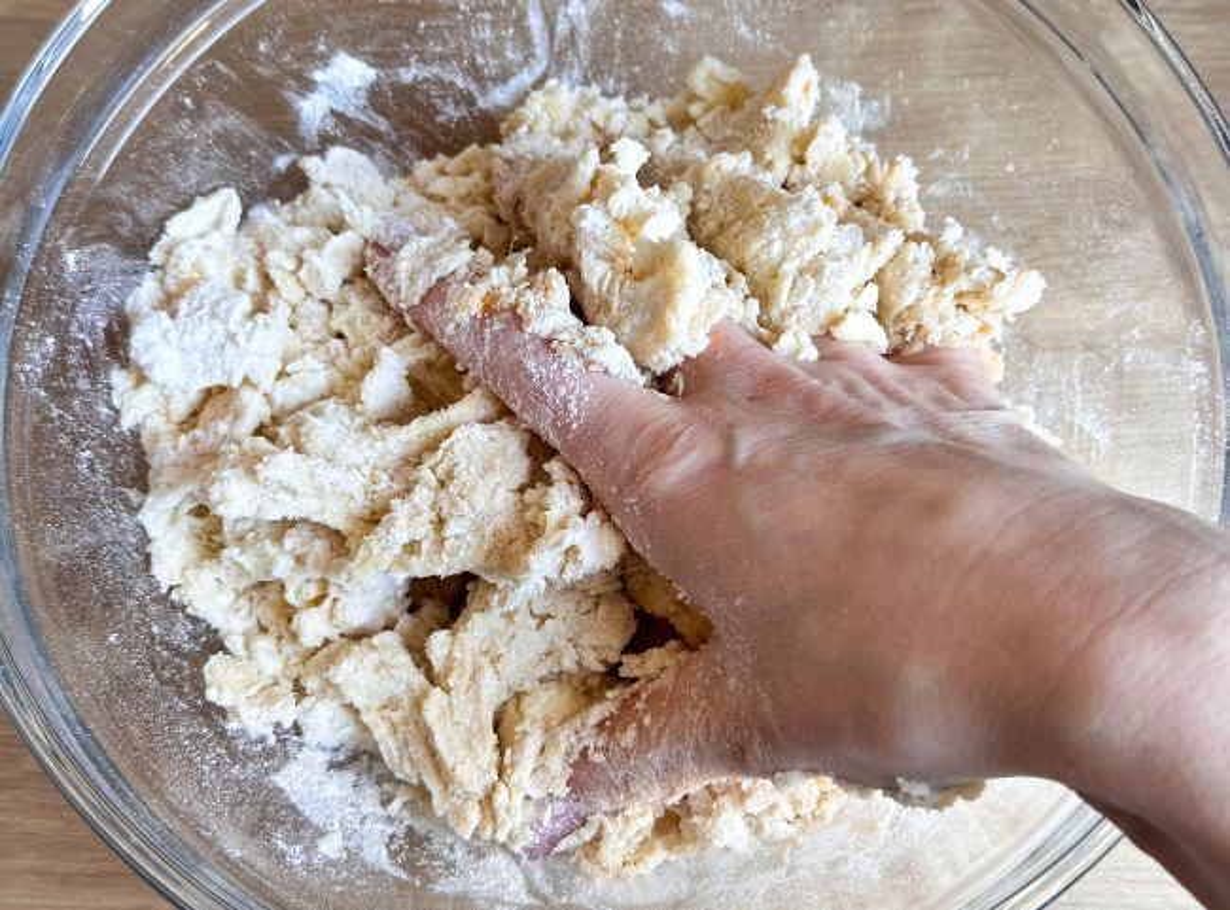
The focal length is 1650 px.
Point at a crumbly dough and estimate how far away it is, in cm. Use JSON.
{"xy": [439, 481], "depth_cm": 34.7}
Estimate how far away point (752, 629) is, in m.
0.315
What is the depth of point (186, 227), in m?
0.389
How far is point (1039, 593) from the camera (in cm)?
27.8
